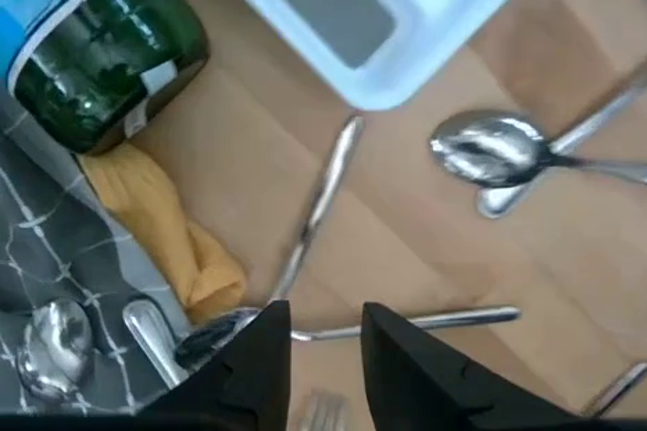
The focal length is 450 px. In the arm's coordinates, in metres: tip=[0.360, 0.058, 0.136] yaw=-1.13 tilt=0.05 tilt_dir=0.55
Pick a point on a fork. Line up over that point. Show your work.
Fork: at (317, 426)
Spot straight below the gripper: (306, 196)
Error right in the picture ≈ 0.010 m
Error up in the picture ≈ -0.154 m
Picture right, in the arm's axes = (cos(yaw), sin(yaw)) = (cos(-1.13), sin(-1.13)) = (0.427, -0.904)
Picture up, in the arm's axes = (-sin(yaw), cos(yaw)) = (0.904, 0.427)
Move = error right × picture right + error up × picture up = 0.010 × (0.427, -0.904) + (-0.154) × (0.904, 0.427) = (-0.135, -0.075) m
New position = tip + move = (0.360, 0.058) + (-0.135, -0.075) = (0.225, -0.017) m
Distance to move = √((-0.135)² + (-0.075)²) = 0.154 m
Lined up before moving (within 0.02 m)? 0.154 ≥ 0.02, so no
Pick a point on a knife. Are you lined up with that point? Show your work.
Knife: at (317, 223)
Spot straight below the gripper: (306, 196)
Error right in the picture ≈ 0.006 m
Error up in the picture ≈ -0.015 m
Picture right, in the arm's axes = (cos(yaw), sin(yaw)) = (cos(-1.13), sin(-1.13)) = (0.427, -0.904)
Picture up, in the arm's axes = (-sin(yaw), cos(yaw)) = (0.904, 0.427)
Move = error right × picture right + error up × picture up = 0.006 × (0.427, -0.904) + (-0.015) × (0.904, 0.427) = (-0.011, -0.012) m
New position = tip + move = (0.360, 0.058) + (-0.011, -0.012) = (0.349, 0.046) m
Distance to move = √((-0.011)² + (-0.012)²) = 0.016 m
Lined up (within 0.02 m)? 0.016 < 0.02, so yes
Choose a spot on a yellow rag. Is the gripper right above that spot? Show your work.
Yellow rag: at (164, 232)
Spot straight below the gripper: (306, 196)
Error right in the picture ≈ -0.073 m
Error up in the picture ≈ -0.013 m
Picture right, in the arm's axes = (cos(yaw), sin(yaw)) = (cos(-1.13), sin(-1.13)) = (0.427, -0.904)
Picture up, in the arm's axes = (-sin(yaw), cos(yaw)) = (0.904, 0.427)
Move = error right × picture right + error up × picture up = -0.073 × (0.427, -0.904) + (-0.013) × (0.904, 0.427) = (-0.043, 0.060) m
New position = tip + move = (0.360, 0.058) + (-0.043, 0.060) = (0.317, 0.118) m
Distance to move = √((-0.043)² + 0.060²) = 0.074 m
Lined up (within 0.02 m)? 0.074 ≥ 0.02, so no
